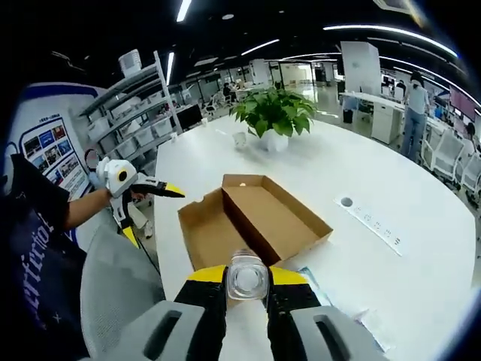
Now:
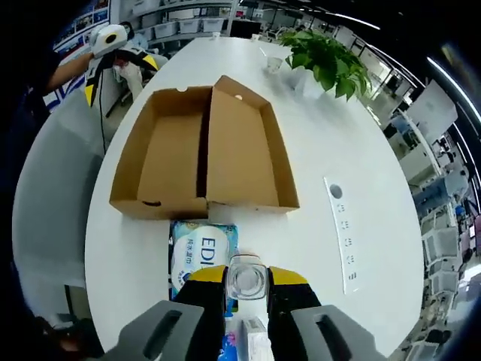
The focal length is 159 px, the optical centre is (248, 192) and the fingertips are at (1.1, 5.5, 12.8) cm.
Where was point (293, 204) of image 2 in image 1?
[328, 231]
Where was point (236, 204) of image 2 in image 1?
[298, 253]
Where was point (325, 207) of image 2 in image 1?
[347, 217]
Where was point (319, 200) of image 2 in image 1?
[340, 216]
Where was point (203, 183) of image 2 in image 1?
[269, 254]
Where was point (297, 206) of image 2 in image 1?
[331, 230]
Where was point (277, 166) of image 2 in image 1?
[301, 215]
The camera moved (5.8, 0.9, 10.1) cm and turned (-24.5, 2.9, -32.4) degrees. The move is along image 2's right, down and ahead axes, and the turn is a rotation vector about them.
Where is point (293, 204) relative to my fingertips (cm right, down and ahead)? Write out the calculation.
Same point in image 1: (328, 231)
Lens distortion: too large to triangulate
Estimated depth ≈ 27.6 cm
Right of the camera ≈ 8.2 cm
Down from the camera ≈ 2.2 cm
From the fingertips = (right, down, depth) - fingertips = (8.2, 2.2, 27.6) - (1.1, 5.5, 12.8) = (7.1, -3.3, 14.8) cm
Would the fingertips close on that exact spot? no
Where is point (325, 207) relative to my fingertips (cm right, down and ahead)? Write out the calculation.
Same point in image 1: (347, 217)
Lens distortion: too large to triangulate
Estimated depth ≈ 32.9 cm
Right of the camera ≈ 17.4 cm
Down from the camera ≈ 3.4 cm
From the fingertips = (right, down, depth) - fingertips = (17.4, 3.4, 32.9) - (1.1, 5.5, 12.8) = (16.3, -2.1, 20.1) cm
Would the fingertips close on that exact spot? no
